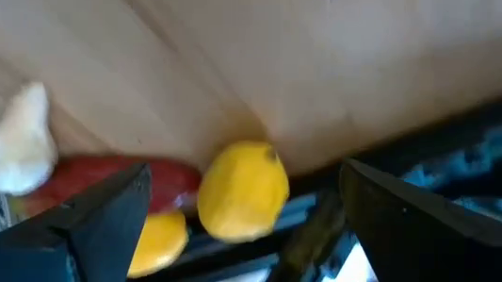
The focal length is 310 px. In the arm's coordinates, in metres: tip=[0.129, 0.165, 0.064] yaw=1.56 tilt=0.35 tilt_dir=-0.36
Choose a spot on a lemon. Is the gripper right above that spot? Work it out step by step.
Lemon: at (243, 187)
Going straight down, the gripper lands at: (259, 75)
Error right in the picture ≈ -0.003 m
Error up in the picture ≈ -0.048 m
Picture right, in the arm's axes = (cos(yaw), sin(yaw)) = (cos(1.56), sin(1.56)) = (0.011, 1.000)
Picture up, in the arm's axes = (-sin(yaw), cos(yaw)) = (-1.000, 0.011)
Move = error right · picture right + error up · picture up = -0.003 · (0.011, 1.000) + (-0.048) · (-1.000, 0.011) = (0.048, -0.004) m
Goal = tip + move = (0.129, 0.165) + (0.048, -0.004) = (0.177, 0.161) m
Distance to move = √(0.048² + (-0.004)²) = 0.048 m
Lined up (within 0.02 m)? 0.048 ≥ 0.02, so no
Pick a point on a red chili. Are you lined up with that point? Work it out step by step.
Red chili: at (99, 168)
Going straight down, the gripper lands at: (259, 75)
Error right in the picture ≈ -0.096 m
Error up in the picture ≈ -0.064 m
Picture right, in the arm's axes = (cos(yaw), sin(yaw)) = (cos(1.56), sin(1.56)) = (0.011, 1.000)
Picture up, in the arm's axes = (-sin(yaw), cos(yaw)) = (-1.000, 0.011)
Move = error right · picture right + error up · picture up = -0.096 · (0.011, 1.000) + (-0.064) · (-1.000, 0.011) = (0.063, -0.097) m
Goal = tip + move = (0.129, 0.165) + (0.063, -0.097) = (0.192, 0.068) m
Distance to move = √(0.063² + (-0.097)²) = 0.116 m
Lined up (within 0.02 m)? 0.116 ≥ 0.02, so no
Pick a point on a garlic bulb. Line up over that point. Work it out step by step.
Garlic bulb: at (11, 148)
Going straight down, the gripper lands at: (259, 75)
Error right in the picture ≈ -0.130 m
Error up in the picture ≈ -0.033 m
Picture right, in the arm's axes = (cos(yaw), sin(yaw)) = (cos(1.56), sin(1.56)) = (0.011, 1.000)
Picture up, in the arm's axes = (-sin(yaw), cos(yaw)) = (-1.000, 0.011)
Move = error right · picture right + error up · picture up = -0.130 · (0.011, 1.000) + (-0.033) · (-1.000, 0.011) = (0.032, -0.130) m
Goal = tip + move = (0.129, 0.165) + (0.032, -0.130) = (0.161, 0.035) m
Distance to move = √(0.032² + (-0.130)²) = 0.134 m
Lined up before moving (within 0.02 m)? 0.134 ≥ 0.02, so no
